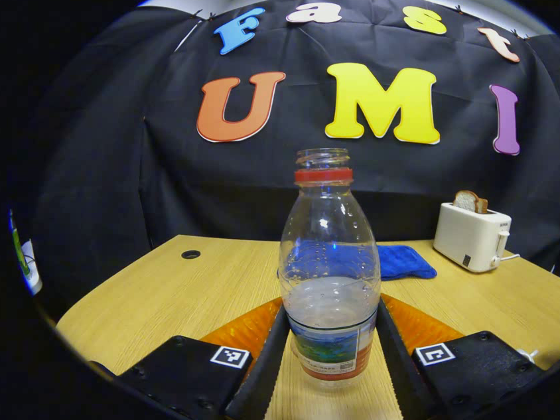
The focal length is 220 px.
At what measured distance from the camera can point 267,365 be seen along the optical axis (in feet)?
0.235

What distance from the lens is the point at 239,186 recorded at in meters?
0.618

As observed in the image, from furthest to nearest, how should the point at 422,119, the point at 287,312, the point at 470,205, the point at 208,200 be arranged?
the point at 208,200 → the point at 422,119 → the point at 470,205 → the point at 287,312

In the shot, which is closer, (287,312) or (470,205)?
(287,312)

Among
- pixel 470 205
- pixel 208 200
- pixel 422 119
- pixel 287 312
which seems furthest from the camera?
pixel 208 200

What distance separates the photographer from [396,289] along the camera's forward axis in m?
0.332

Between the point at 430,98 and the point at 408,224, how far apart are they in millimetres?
447

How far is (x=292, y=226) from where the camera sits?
0.342ft

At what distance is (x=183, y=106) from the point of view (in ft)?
2.090

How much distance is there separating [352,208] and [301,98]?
0.581 m

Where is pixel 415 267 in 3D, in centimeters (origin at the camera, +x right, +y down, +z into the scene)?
(27.6, 14.1, 36.3)

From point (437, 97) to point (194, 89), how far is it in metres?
0.826

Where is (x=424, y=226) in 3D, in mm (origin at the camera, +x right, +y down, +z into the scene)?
(422, 57, 517)

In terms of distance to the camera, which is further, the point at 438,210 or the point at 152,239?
the point at 152,239

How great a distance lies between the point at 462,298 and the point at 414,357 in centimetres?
36.0

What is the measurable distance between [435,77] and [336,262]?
0.724m

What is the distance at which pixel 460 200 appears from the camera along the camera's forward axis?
39.9 centimetres

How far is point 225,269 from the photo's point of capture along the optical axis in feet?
1.521

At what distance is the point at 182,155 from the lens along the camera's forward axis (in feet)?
2.142

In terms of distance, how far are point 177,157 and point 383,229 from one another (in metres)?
0.716

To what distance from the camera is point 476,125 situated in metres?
0.388

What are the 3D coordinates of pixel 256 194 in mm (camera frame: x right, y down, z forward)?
(-69, -52, 612)

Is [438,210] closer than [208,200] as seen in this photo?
Yes
